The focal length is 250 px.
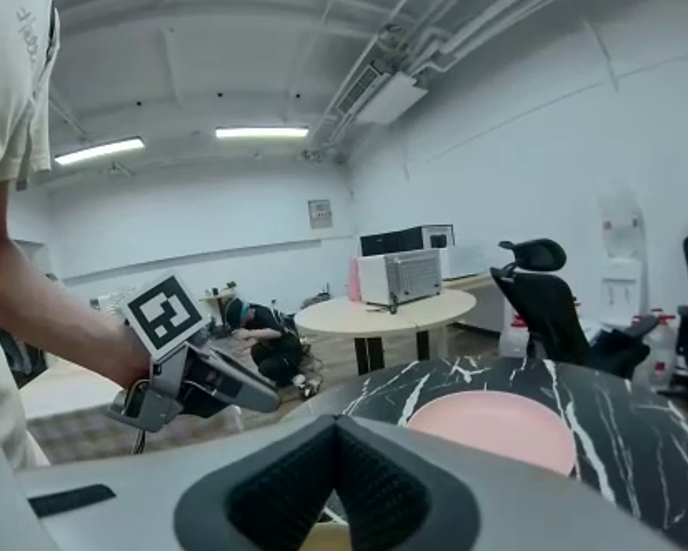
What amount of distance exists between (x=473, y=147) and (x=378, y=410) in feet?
9.06

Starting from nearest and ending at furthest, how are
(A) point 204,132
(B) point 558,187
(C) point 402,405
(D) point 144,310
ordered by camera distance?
(D) point 144,310 < (C) point 402,405 < (B) point 558,187 < (A) point 204,132

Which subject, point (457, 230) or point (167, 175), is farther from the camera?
point (167, 175)

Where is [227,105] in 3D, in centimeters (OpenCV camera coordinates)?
(-157.7, -238.0, 296.5)

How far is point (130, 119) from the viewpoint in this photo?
247.8 cm

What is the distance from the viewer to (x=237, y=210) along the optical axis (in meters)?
4.15

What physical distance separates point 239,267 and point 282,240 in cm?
91.2

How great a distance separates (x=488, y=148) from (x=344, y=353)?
2.56m

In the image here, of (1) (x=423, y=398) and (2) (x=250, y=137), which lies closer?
(1) (x=423, y=398)

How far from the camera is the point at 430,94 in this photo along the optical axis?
8.842ft

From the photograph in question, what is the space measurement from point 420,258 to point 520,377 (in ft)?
3.02

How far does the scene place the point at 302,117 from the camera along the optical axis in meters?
3.47

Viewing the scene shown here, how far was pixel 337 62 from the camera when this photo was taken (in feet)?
8.48

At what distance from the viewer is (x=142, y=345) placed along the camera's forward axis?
201mm

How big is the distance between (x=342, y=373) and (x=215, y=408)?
6.697ft

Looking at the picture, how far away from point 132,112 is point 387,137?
11.819 ft

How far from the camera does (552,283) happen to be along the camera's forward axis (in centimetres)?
74.6

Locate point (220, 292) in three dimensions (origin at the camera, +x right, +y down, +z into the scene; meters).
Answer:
(-2.104, 0.263, 4.018)

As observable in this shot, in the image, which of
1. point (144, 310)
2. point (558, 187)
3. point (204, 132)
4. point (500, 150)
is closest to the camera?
point (144, 310)

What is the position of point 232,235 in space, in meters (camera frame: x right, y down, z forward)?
(-1.924, -0.715, 4.130)

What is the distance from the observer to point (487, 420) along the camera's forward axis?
0.35 metres

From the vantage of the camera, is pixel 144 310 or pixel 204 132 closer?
pixel 144 310

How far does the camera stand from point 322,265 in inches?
191.01
